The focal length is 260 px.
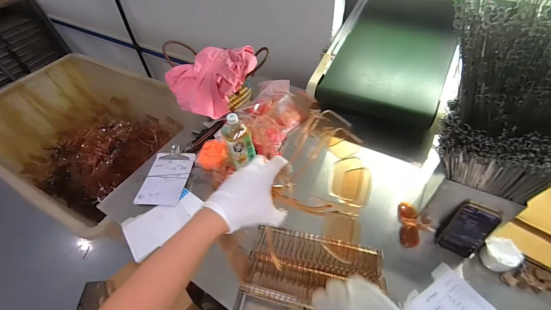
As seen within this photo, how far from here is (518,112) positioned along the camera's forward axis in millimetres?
445

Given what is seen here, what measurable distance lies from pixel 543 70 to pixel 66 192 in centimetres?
192.7

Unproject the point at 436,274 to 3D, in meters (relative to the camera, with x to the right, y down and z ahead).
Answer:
(0.398, 0.295, 0.640)

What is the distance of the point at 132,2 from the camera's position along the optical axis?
1827 millimetres

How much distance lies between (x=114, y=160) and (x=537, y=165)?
1606 millimetres

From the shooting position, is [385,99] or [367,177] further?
[385,99]

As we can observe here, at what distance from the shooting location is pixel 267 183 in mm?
400

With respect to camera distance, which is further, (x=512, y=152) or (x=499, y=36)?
(x=512, y=152)

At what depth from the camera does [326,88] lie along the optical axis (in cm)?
98.6

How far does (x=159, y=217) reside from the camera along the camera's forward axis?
2.622ft

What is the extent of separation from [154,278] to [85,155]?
1.486 m

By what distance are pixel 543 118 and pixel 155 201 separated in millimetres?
945

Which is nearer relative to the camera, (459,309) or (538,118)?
(538,118)

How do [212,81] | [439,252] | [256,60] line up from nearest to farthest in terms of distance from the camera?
[439,252], [212,81], [256,60]

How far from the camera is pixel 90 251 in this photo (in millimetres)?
1669

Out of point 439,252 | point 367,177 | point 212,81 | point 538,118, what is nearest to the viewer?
point 367,177

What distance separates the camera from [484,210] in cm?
58.2

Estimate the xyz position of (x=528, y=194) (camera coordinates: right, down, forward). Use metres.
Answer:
(0.490, 0.076, 0.501)

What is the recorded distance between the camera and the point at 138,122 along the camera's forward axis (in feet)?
6.114

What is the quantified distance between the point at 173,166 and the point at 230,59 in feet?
1.397

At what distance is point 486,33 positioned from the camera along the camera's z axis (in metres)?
0.389

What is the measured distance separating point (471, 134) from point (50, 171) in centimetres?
189.2

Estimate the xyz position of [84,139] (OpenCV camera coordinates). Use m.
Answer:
(-1.112, -0.091, 1.506)
